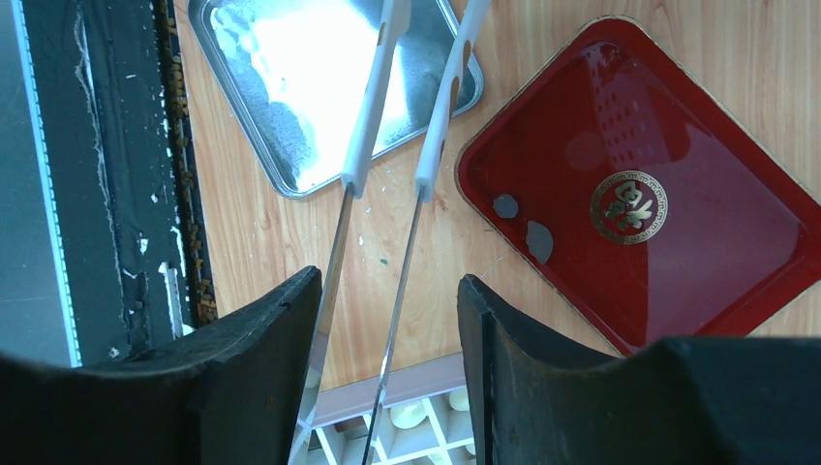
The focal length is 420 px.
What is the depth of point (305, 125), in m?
0.336
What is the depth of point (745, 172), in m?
0.298
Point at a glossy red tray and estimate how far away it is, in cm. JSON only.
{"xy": [680, 218], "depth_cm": 30.7}
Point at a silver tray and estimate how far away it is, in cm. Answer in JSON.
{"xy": [286, 47], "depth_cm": 33.1}
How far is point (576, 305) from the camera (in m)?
0.316
